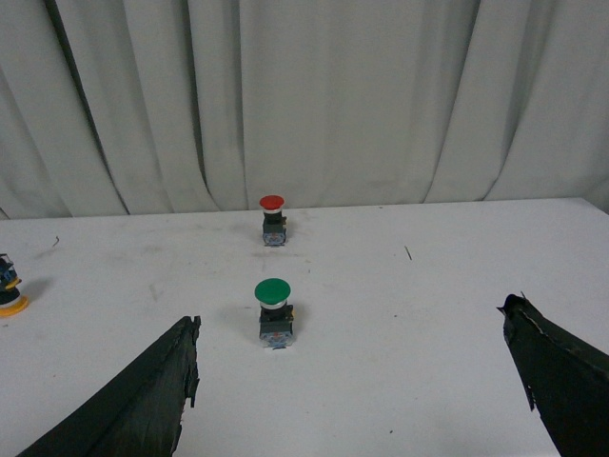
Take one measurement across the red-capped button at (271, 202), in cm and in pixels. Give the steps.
Actual size ≈ 3.7 cm
Edge pixels: (260, 202), (284, 202)
Size in pixels = 284 - 260 = 24 px
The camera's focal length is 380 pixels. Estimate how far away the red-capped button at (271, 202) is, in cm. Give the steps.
Distance = focal length · actual size / size in pixels = 380 · 3.7 / 24 = 58.6 cm
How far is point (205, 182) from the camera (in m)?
0.685
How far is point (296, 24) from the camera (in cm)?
52.5
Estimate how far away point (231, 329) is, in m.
0.461
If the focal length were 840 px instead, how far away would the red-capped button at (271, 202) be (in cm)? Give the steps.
Distance = focal length · actual size / size in pixels = 840 · 3.7 / 24 = 129.5 cm
